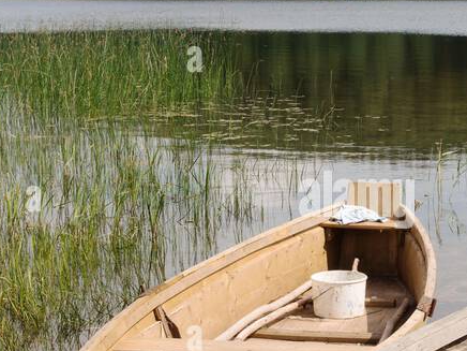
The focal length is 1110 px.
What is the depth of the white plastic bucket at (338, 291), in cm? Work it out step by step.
Edges: (311, 294), (366, 294)
Real size: about 33.8 cm
Apparent size = 366 - 311 = 55 px
Distance = focal length * real size / apparent size = 1110 * 33.8 / 55 = 682.1 cm
